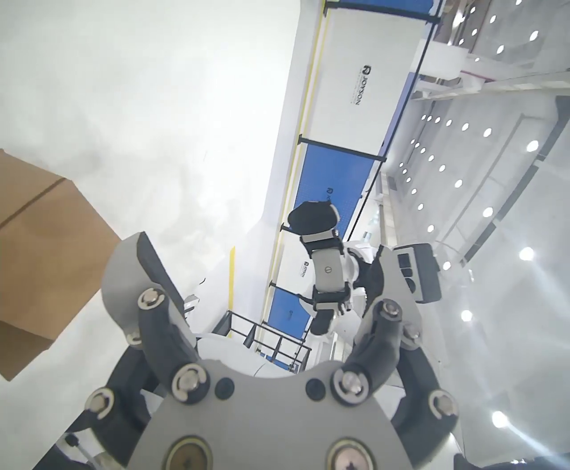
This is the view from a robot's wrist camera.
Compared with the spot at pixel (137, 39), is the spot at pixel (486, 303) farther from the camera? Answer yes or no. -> Yes.
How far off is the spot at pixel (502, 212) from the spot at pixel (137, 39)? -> 608.5cm.
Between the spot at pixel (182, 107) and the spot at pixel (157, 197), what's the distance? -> 12.4cm.
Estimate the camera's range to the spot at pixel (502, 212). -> 397.0cm.
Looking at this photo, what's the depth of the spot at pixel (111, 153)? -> 21.0cm.
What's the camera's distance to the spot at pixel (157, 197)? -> 29.1cm.
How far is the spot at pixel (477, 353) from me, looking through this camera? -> 374.2cm.
